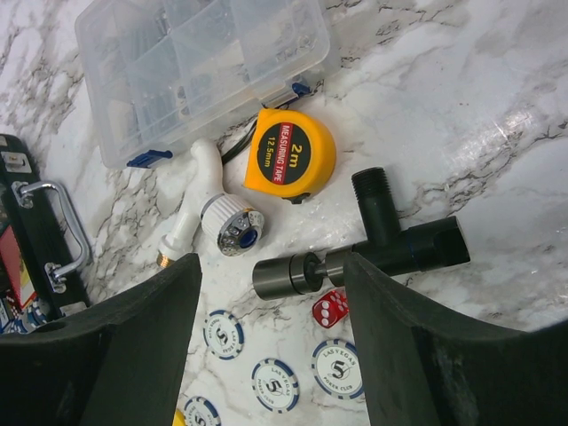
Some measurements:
**Question:** Which is further off, pixel [211, 371] or the die located at [331, 308]?
**Answer:** Pixel [211, 371]

**Question:** From this vantage point, how far off is pixel [205, 117]?
**Answer:** Approximately 9.2 inches

**Question:** How far back is pixel [34, 320] relative to pixel [521, 110], as seen by the camera?
**Answer:** Approximately 6.7 inches

**Question:** what is distance of pixel [60, 78] to the camera
**Answer:** Approximately 15.1 inches

**Question:** I'm checking: pixel [185, 237] further than 4.6 inches from the camera?
**Answer:** Yes

**Question:** How distant is the die located at [331, 308] from pixel [34, 320]?
**Answer:** Approximately 12.4 inches

**Question:** Determine the distance from pixel [205, 117] to pixel [521, 110].
**Answer:** Approximately 7.3 inches

